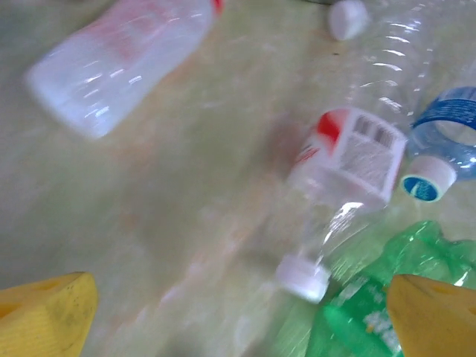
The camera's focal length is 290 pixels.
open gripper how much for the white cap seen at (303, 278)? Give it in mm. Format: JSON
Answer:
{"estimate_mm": 22}
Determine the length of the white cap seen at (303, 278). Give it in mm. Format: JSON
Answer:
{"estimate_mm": 31}
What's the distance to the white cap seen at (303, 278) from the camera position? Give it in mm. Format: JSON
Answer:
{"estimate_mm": 173}
